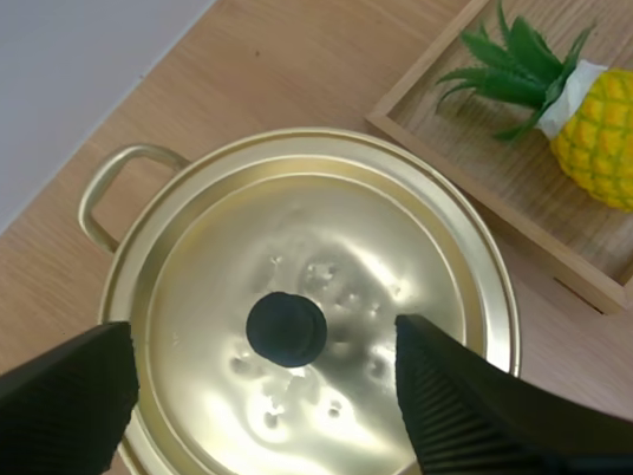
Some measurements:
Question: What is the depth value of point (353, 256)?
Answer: Point (353, 256) sits about 18.5 centimeters away.

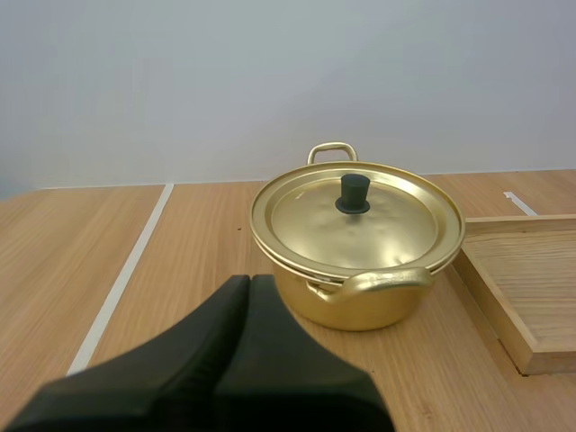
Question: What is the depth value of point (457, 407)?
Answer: Point (457, 407) sits about 22.2 centimeters away.

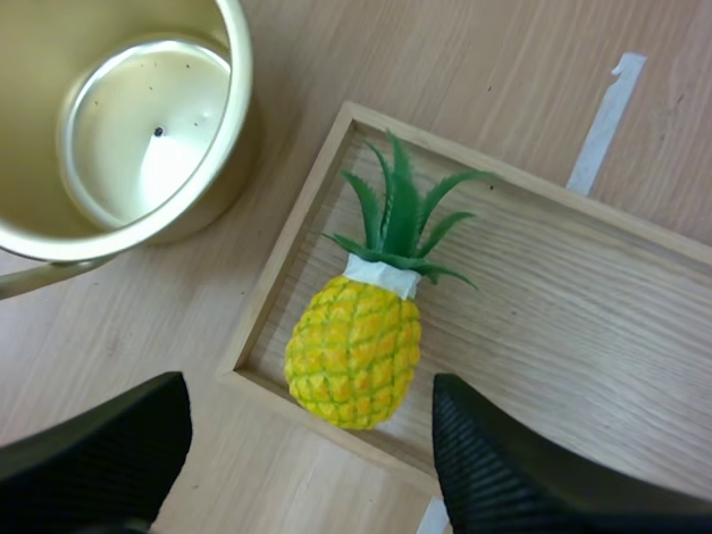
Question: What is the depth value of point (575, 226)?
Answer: Point (575, 226) sits about 22.2 centimeters away.

